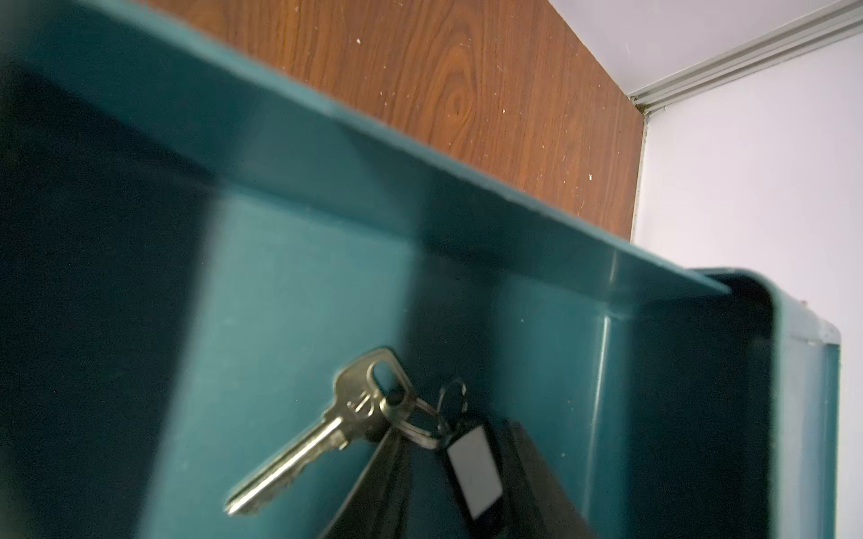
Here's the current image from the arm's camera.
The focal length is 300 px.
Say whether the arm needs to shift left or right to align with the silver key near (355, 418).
left
